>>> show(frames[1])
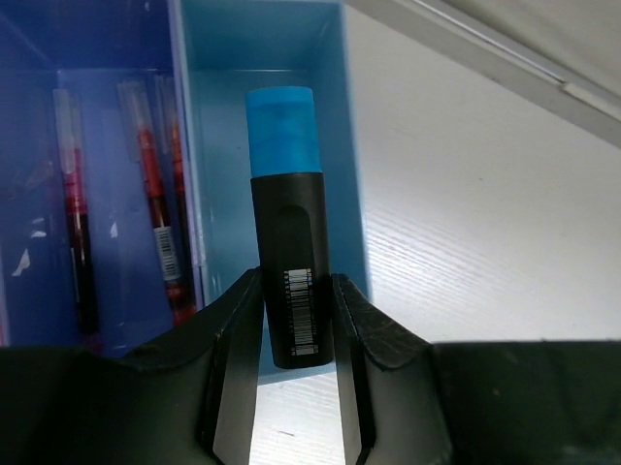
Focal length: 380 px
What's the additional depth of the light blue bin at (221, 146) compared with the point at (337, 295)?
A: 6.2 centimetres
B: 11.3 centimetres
B
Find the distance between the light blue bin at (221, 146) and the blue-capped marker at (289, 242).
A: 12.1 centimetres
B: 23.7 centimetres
A
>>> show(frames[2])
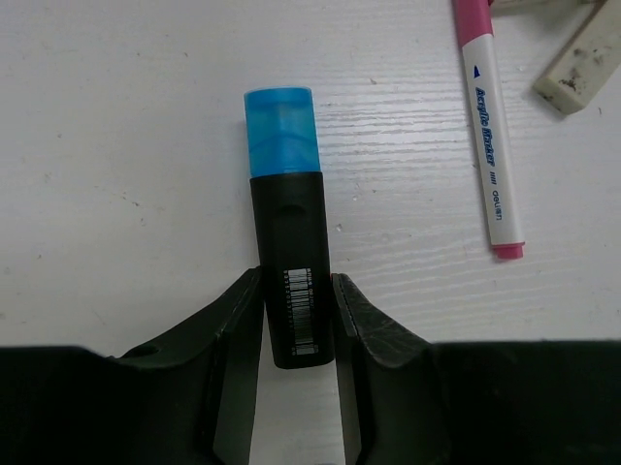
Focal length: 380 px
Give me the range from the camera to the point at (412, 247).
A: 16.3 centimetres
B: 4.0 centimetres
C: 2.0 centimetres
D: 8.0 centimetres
A
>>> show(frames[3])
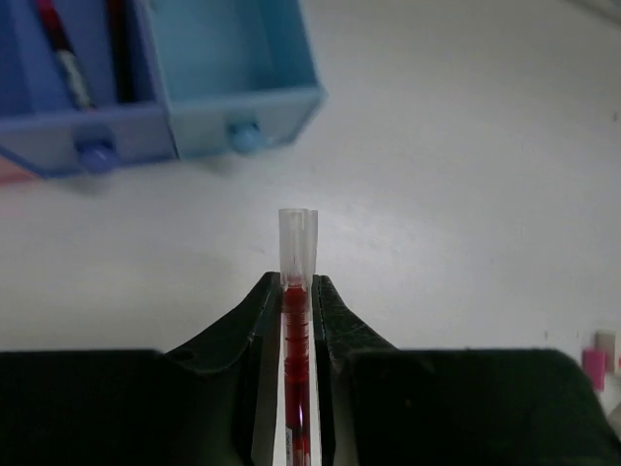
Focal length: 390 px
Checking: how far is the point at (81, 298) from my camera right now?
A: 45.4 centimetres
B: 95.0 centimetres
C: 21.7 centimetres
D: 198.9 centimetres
C
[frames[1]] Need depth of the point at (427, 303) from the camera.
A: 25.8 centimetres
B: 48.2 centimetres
A
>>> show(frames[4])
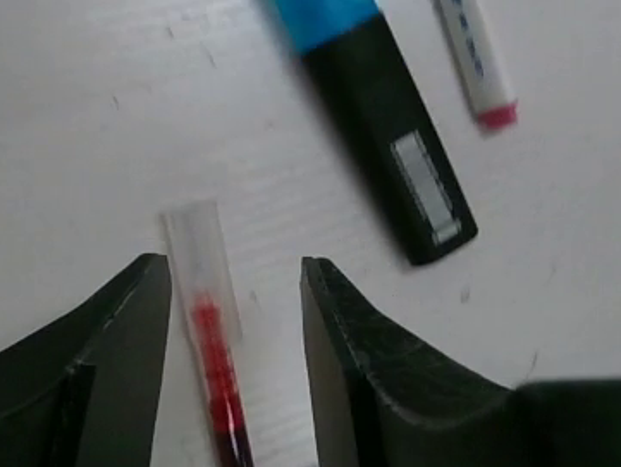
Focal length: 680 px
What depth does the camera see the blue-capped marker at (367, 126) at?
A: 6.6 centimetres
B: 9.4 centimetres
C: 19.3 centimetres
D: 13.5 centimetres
C
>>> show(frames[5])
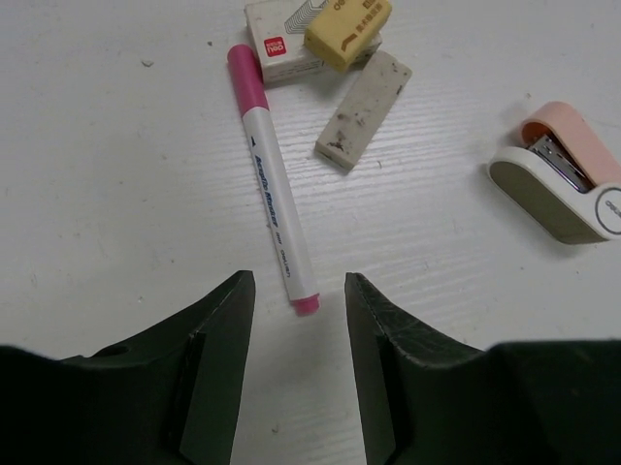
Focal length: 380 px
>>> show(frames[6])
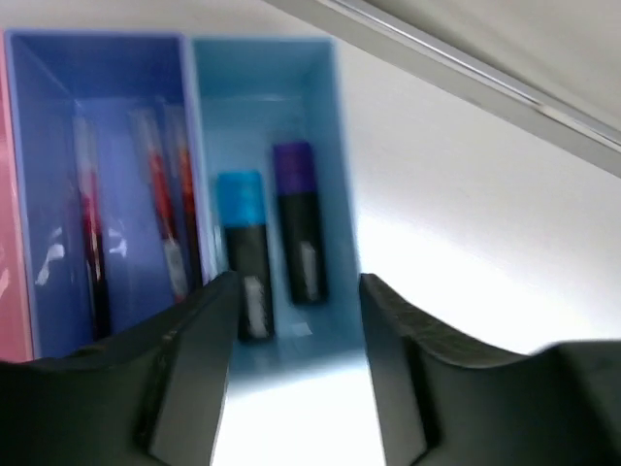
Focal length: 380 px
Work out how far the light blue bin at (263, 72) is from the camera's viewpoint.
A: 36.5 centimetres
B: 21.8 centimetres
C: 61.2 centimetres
B
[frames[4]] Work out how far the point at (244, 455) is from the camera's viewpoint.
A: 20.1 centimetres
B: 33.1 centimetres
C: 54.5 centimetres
A
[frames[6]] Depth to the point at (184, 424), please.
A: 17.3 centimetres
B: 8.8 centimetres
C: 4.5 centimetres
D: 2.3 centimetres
B
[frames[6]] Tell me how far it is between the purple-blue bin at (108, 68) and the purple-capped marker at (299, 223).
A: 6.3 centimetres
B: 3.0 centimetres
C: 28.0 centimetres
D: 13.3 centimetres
D
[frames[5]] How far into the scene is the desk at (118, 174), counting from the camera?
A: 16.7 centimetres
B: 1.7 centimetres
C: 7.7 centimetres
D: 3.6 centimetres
A
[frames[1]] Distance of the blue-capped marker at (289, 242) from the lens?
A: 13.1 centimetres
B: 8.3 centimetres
A
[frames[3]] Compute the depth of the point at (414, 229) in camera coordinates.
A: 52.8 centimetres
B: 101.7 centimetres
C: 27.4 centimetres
C
